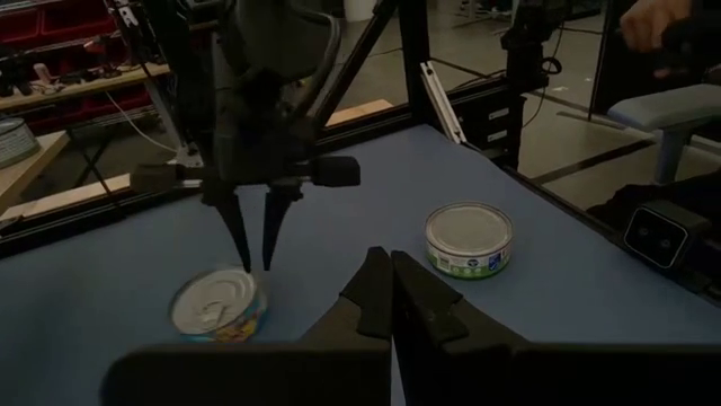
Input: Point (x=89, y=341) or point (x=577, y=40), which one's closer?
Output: point (x=89, y=341)
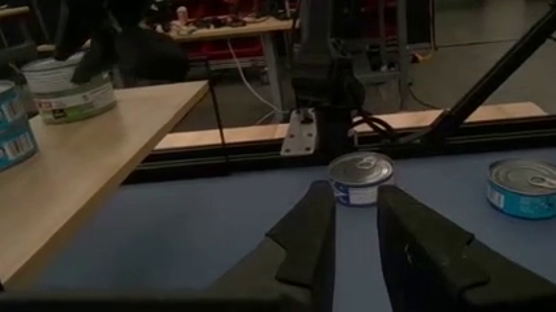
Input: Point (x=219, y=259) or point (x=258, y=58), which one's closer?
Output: point (x=219, y=259)
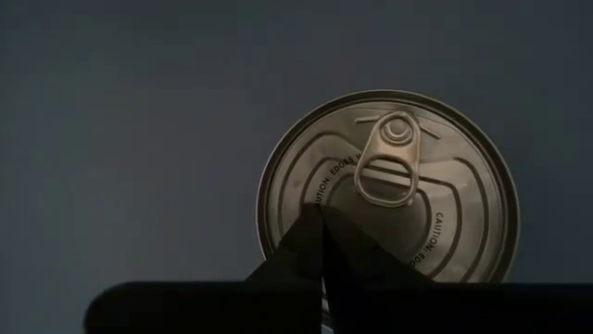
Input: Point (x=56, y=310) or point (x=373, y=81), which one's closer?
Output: point (x=373, y=81)
